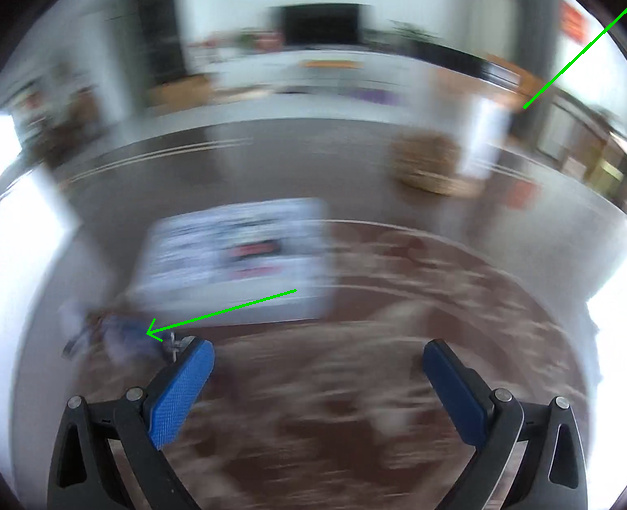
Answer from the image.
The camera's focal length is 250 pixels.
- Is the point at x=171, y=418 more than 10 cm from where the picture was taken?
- Nope.
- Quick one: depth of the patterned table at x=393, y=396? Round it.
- 11 cm.
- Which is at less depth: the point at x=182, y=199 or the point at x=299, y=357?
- The point at x=299, y=357.
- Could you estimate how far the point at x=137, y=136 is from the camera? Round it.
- 194 cm.
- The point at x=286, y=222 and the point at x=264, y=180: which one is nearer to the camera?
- The point at x=286, y=222.
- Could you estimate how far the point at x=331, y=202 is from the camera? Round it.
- 20 cm.
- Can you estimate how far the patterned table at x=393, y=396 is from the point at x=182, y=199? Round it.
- 24 cm.
